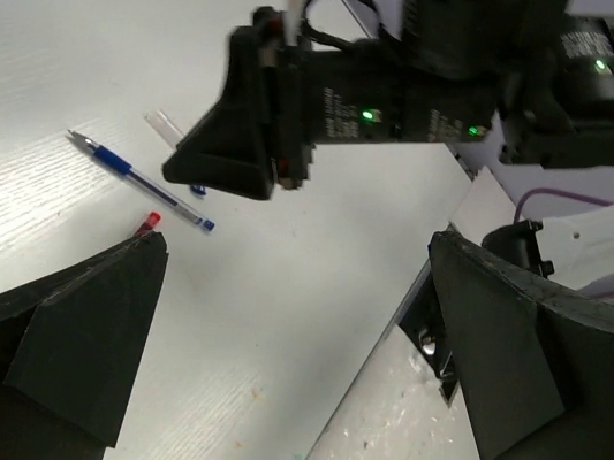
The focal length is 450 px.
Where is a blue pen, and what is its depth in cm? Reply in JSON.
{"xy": [84, 143], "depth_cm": 35.5}
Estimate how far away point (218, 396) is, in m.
0.340
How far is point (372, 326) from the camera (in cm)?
46.5
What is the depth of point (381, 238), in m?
0.532
